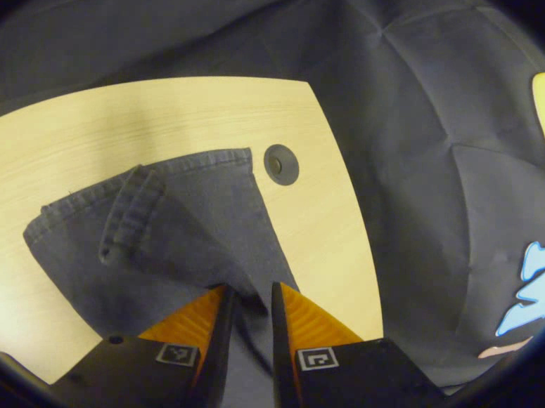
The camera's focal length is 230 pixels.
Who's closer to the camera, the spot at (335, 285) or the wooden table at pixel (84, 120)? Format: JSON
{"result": "wooden table at pixel (84, 120)"}
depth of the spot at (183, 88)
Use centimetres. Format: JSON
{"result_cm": 21.5}
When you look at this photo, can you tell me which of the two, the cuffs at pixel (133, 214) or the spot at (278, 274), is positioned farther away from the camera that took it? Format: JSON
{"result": "spot at (278, 274)"}
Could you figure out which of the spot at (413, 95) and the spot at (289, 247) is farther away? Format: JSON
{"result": "spot at (413, 95)"}
